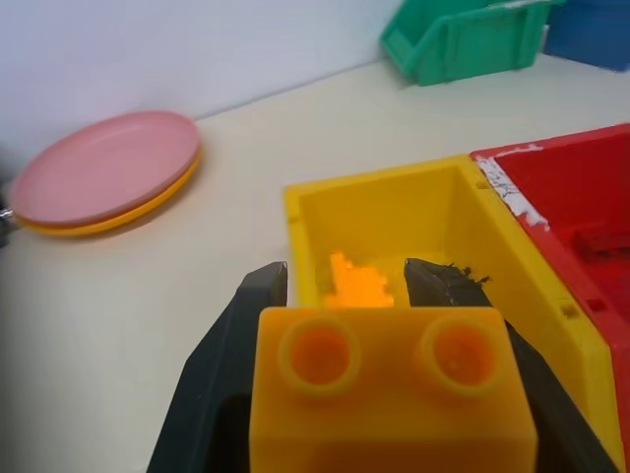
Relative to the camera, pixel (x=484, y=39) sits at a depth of 18 inches.
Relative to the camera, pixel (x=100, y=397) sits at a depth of 10 inches.
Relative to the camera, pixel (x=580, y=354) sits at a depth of 6 inches.
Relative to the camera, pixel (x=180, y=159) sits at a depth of 16 inches.
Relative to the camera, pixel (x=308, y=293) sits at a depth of 8 inches.
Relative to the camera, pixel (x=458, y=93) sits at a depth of 19 inches.
